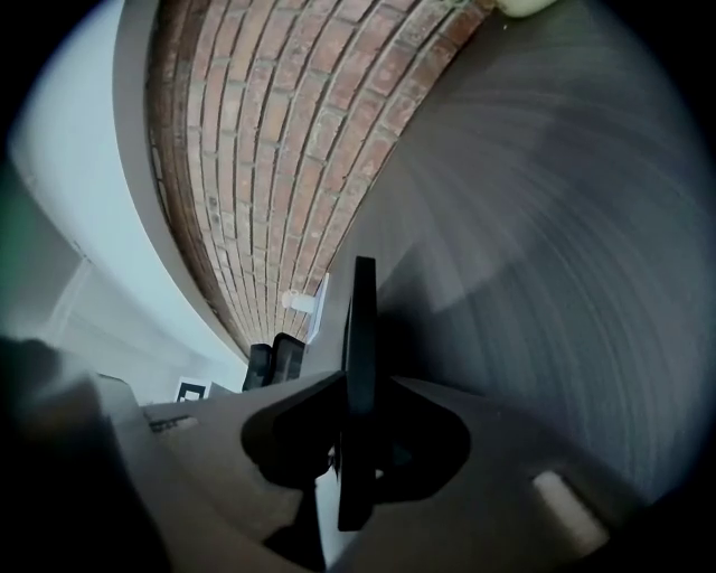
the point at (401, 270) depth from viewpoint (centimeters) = 15.7
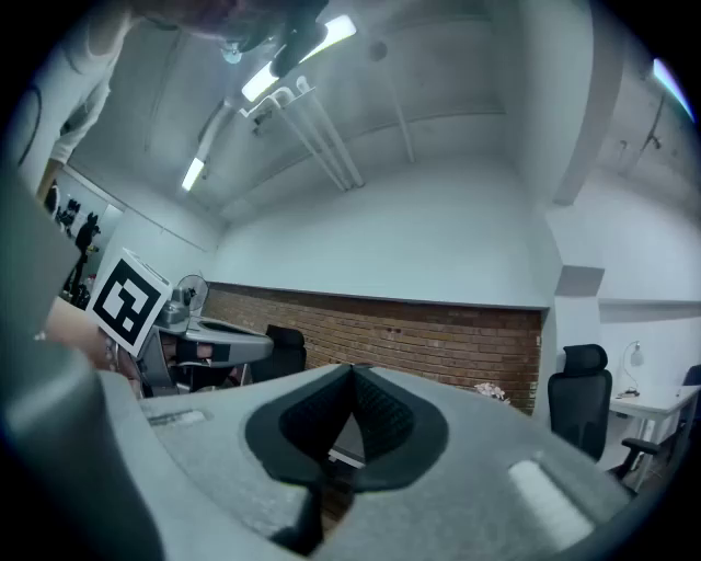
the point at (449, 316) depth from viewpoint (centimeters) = 110.4
